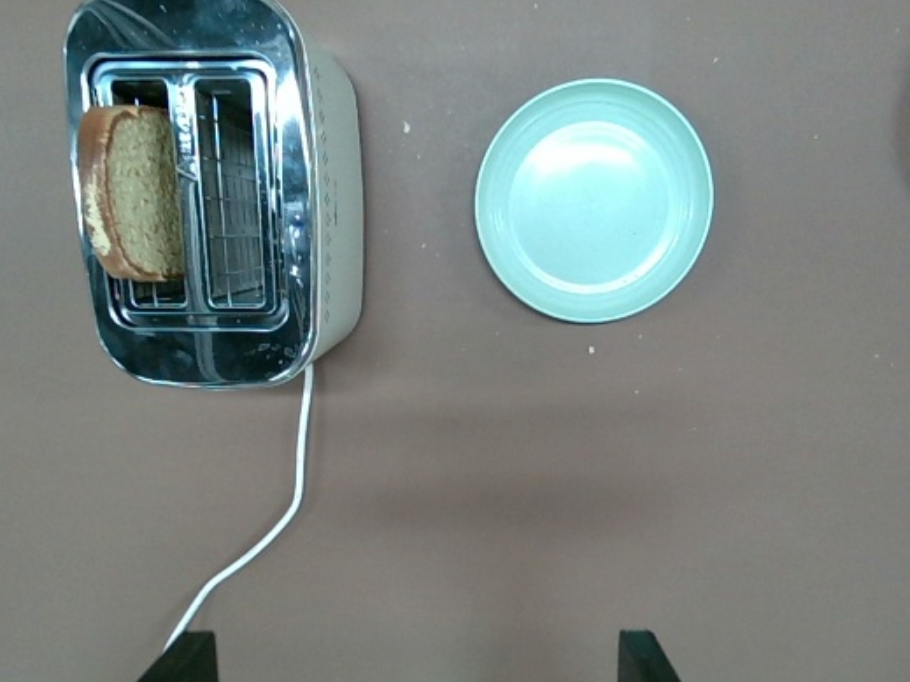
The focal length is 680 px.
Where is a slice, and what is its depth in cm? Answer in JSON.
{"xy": [125, 144], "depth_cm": 39.6}
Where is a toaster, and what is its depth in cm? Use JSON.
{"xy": [256, 100], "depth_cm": 41.0}
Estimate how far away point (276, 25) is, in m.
0.40
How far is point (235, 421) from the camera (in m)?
0.65
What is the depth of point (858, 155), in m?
0.57
